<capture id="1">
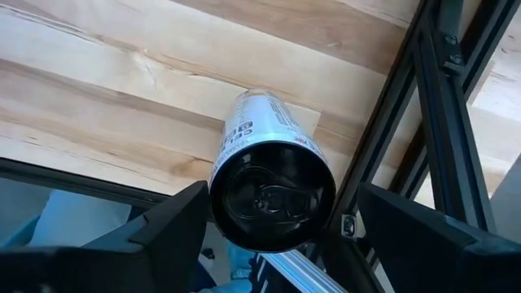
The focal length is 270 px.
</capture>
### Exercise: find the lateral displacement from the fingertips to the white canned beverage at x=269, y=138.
About 0.4 inches to the left, I think.

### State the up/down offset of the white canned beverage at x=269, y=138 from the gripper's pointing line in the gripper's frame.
Target offset 0.8 inches up.

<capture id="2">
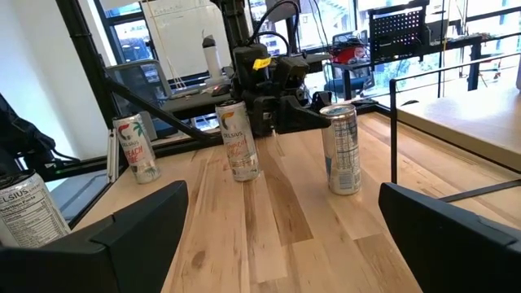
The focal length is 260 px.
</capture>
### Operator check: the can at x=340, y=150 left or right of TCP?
Right, as far as I can tell.

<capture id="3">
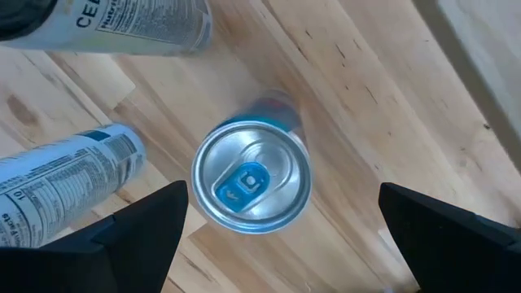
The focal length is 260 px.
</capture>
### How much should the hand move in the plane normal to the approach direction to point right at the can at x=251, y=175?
Adjust 0.7 inches to the left and 0.2 inches up.

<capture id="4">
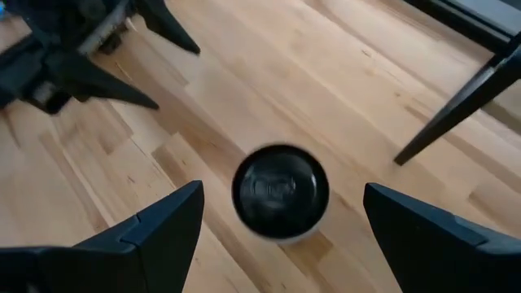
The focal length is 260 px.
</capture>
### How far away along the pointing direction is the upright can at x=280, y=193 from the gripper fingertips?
1.3 inches more.

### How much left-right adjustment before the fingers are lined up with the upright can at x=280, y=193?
0.1 inches to the left.

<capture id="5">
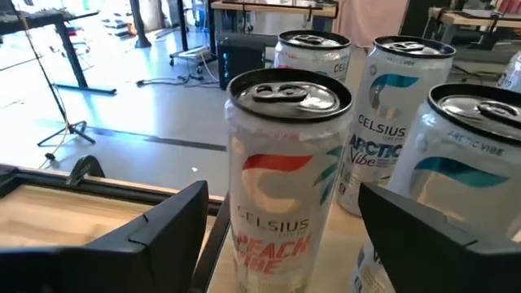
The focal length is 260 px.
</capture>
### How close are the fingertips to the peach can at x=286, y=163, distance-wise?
roughly 0.5 inches

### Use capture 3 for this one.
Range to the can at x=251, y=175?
4.3 inches, roughly.

